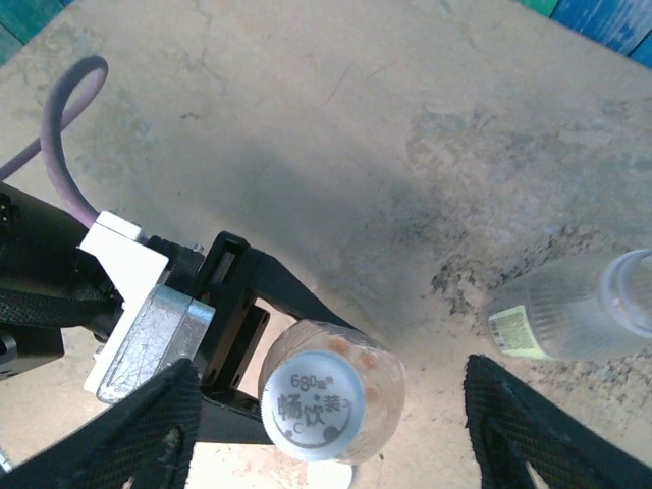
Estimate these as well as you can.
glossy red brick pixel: Not in view.
